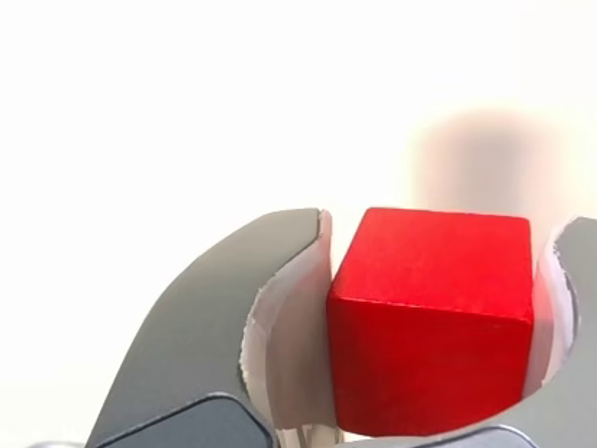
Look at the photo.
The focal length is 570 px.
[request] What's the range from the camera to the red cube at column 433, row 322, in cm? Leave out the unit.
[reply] 10.3
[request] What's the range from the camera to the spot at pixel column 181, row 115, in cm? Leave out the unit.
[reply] 26.5
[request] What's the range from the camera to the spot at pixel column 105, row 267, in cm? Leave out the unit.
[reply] 31.5
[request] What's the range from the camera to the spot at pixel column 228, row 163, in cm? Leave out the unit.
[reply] 27.3
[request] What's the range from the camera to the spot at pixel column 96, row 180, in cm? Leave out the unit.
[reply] 29.0
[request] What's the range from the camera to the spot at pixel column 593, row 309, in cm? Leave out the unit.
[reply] 7.4
